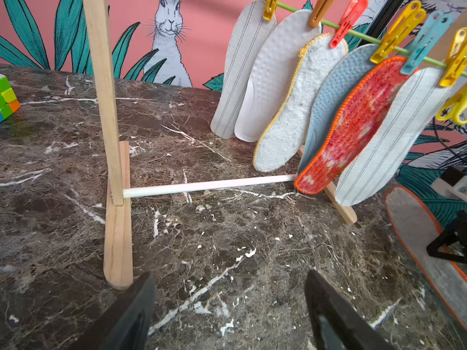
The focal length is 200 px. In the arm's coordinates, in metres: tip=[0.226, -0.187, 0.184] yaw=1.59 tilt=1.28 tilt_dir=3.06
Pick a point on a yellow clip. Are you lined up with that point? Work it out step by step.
Yellow clip: at (412, 16)
Going straight down, the gripper lands at: (176, 337)
Gap right in the image ≈ 0.150 m
Gap up in the image ≈ 0.200 m
Image right, in the arm's axes = (cos(yaw), sin(yaw)) = (cos(1.59), sin(1.59)) = (-0.019, 1.000)
Image up, in the arm's axes = (-sin(yaw), cos(yaw)) = (-1.000, -0.019)
Move = gap right · image right + gap up · image up = 0.150 · (-0.019, 1.000) + 0.200 · (-1.000, -0.019) = (-0.203, 0.146) m
New position = tip + move = (0.226, -0.187) + (-0.203, 0.146) = (0.023, -0.041) m
Distance to move = √((-0.203)² + 0.146²) = 0.250 m
Lined up (within 0.02 m)? 0.250 ≥ 0.02, so no
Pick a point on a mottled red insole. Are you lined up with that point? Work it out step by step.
Mottled red insole: at (364, 110)
Going straight down, the gripper lands at: (176, 337)
Gap right in the image ≈ 0.182 m
Gap up in the image ≈ 0.205 m
Image right, in the arm's axes = (cos(yaw), sin(yaw)) = (cos(1.59), sin(1.59)) = (-0.019, 1.000)
Image up, in the arm's axes = (-sin(yaw), cos(yaw)) = (-1.000, -0.019)
Move = gap right · image right + gap up · image up = 0.182 · (-0.019, 1.000) + 0.205 · (-1.000, -0.019) = (-0.208, 0.178) m
New position = tip + move = (0.226, -0.187) + (-0.208, 0.178) = (0.018, -0.009) m
Distance to move = √((-0.208)² + 0.178²) = 0.274 m
Lined up (within 0.02 m)? 0.274 ≥ 0.02, so no
